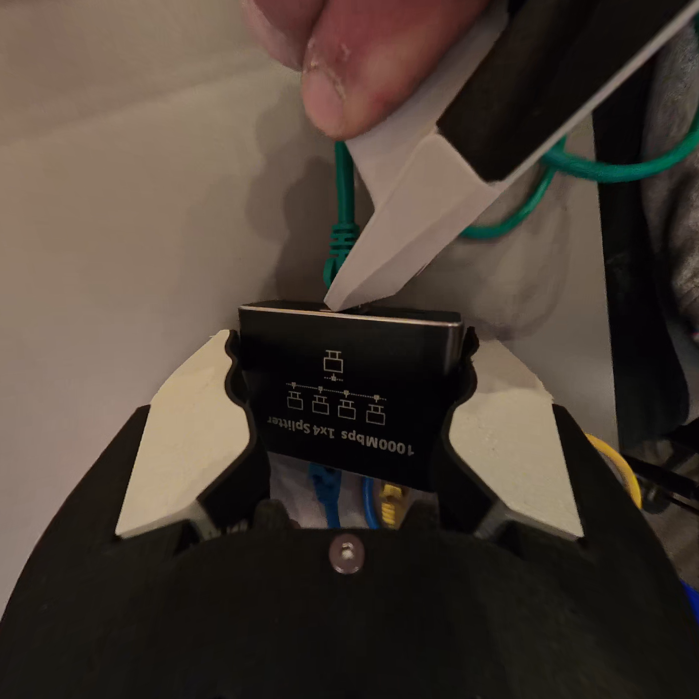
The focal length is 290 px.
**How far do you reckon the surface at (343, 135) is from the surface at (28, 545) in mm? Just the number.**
202

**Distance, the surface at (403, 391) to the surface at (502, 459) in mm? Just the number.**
39

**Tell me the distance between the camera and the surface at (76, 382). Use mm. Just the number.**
124

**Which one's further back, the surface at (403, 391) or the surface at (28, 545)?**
surface at (28, 545)

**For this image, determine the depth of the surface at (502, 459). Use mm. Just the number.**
68

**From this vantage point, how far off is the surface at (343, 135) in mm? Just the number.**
66

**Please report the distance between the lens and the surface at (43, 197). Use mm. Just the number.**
110

